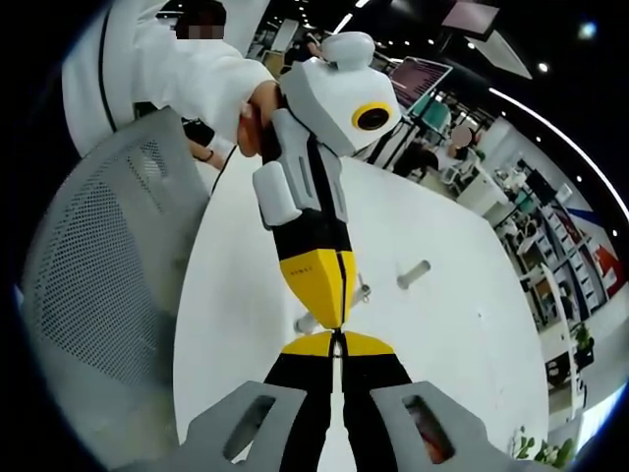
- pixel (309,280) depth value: 0.105 metres
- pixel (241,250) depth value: 0.266 metres
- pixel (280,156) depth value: 0.100 metres
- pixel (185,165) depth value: 0.232 metres
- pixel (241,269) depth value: 0.249 metres
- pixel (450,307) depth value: 0.359 metres
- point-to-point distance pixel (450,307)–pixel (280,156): 0.420 metres
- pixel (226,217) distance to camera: 0.287 metres
